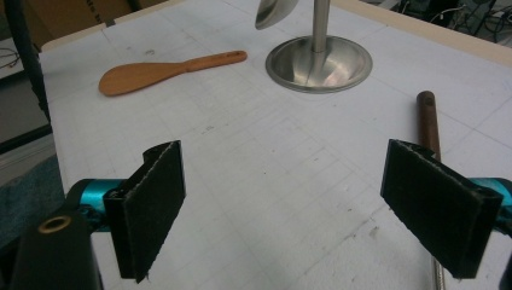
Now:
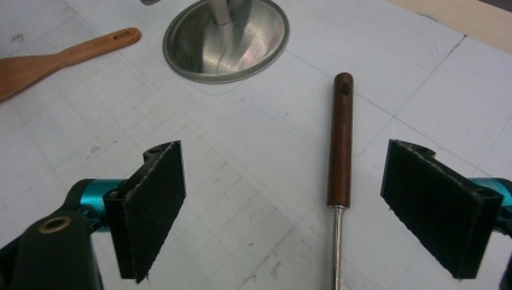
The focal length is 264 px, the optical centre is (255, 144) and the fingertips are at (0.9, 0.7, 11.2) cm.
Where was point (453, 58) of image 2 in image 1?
out of view
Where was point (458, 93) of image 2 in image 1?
out of view
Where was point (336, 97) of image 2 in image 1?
[420, 108]
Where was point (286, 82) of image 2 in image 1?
[372, 98]
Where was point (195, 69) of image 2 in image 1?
[294, 81]
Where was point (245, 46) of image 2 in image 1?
[329, 70]
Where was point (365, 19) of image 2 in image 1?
[438, 60]
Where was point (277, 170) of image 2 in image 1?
[369, 158]
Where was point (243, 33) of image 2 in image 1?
[325, 60]
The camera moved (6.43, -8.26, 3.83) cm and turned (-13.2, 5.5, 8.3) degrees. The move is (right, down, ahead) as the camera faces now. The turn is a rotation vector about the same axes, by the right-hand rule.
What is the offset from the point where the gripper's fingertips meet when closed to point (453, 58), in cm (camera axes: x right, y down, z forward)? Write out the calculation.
In image 1: out of view, so can't triangulate
Depth by eye ~ 25.3 cm
Right of the camera ~ 19.2 cm
Down from the camera ~ -8.4 cm
Offset = (right, down, depth) - fingertips = (19.2, -8.4, 25.3) - (0.9, 0.7, 11.2) = (18.3, -9.1, 14.1) cm
If I closed now, would that point be between the fingertips? no
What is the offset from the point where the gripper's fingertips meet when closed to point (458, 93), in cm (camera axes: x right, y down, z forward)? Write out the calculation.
In image 1: out of view, so can't triangulate
Depth by eye ~ 23.5 cm
Right of the camera = (x - centre x) * depth / focal length = (458 - 255) * 23.5 / 264 = 18.1 cm
Down from the camera = (y - centre y) * depth / focal length = (93 - 144) * 23.5 / 264 = -4.5 cm
Offset = (right, down, depth) - fingertips = (18.1, -4.5, 23.5) - (0.9, 0.7, 11.2) = (17.2, -5.2, 12.3) cm
If I closed now, would that point be between the fingertips? no
